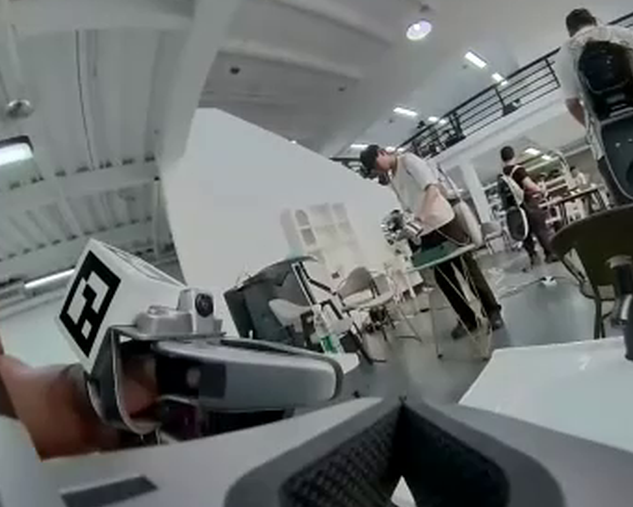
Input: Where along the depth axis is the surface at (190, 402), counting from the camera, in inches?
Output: 6.0 in
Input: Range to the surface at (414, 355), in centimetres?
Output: 197.8 cm
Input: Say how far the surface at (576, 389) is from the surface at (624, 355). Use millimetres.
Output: 114 mm
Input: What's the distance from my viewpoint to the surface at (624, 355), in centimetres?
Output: 26.1 cm
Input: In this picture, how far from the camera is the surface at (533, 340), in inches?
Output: 50.4 in
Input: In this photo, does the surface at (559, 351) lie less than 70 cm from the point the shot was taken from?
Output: yes
